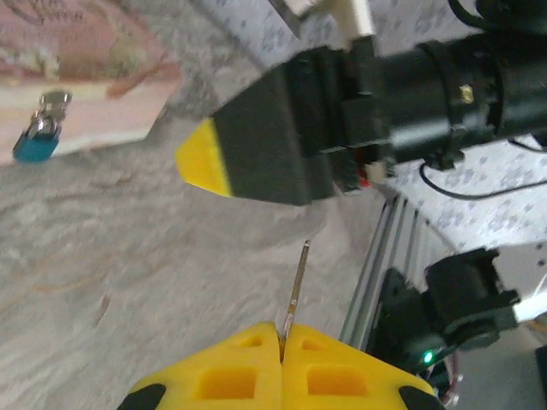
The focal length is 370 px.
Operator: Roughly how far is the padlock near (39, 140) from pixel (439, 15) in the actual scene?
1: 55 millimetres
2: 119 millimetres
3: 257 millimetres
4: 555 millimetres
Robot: 4
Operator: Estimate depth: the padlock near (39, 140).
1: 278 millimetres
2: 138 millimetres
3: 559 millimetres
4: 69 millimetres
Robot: 1
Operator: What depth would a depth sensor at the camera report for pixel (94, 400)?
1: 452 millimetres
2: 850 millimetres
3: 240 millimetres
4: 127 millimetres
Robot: 3
